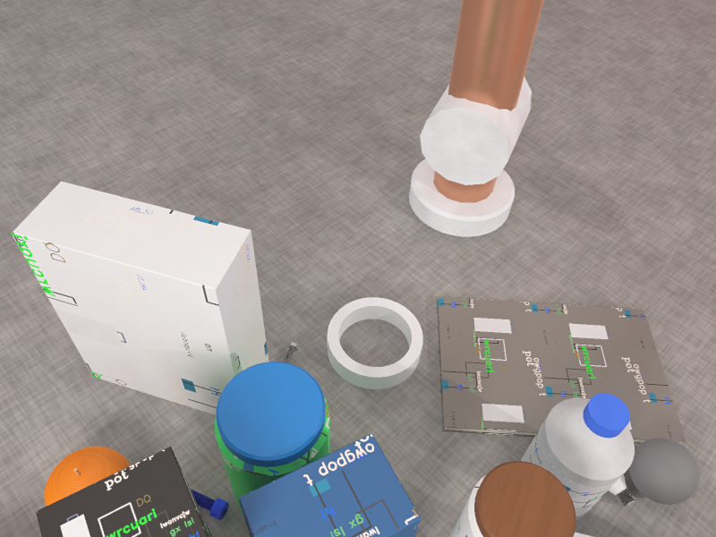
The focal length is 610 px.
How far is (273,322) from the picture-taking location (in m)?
0.66

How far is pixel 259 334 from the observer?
0.55m

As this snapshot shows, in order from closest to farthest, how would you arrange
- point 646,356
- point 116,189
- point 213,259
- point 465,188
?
point 213,259, point 646,356, point 465,188, point 116,189

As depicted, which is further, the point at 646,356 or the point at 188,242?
the point at 646,356

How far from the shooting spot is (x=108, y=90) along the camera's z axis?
0.93 metres

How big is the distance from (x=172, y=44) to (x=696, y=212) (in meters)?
0.85

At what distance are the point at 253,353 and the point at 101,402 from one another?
170mm

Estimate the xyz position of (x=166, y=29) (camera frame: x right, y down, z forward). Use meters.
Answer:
(-0.334, -0.417, 1.054)

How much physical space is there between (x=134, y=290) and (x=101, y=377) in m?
0.19

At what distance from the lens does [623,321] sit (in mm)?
669

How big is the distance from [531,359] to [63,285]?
0.45 metres

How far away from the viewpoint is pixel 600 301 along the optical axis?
0.70 meters

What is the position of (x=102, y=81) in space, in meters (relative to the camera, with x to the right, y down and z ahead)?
(-0.398, -0.291, 0.943)

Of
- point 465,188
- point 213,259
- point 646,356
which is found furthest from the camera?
point 465,188

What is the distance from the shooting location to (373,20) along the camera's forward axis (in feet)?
3.62

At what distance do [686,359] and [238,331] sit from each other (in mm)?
479

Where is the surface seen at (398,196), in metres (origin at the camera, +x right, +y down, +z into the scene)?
(0.054, -0.095, 0.800)

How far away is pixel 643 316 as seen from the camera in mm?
675

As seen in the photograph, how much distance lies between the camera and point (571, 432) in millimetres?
464

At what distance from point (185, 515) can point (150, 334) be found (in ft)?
0.67

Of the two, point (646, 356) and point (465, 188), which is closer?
point (646, 356)

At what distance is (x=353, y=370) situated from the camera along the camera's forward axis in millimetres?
599

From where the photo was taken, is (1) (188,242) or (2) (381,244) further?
(2) (381,244)
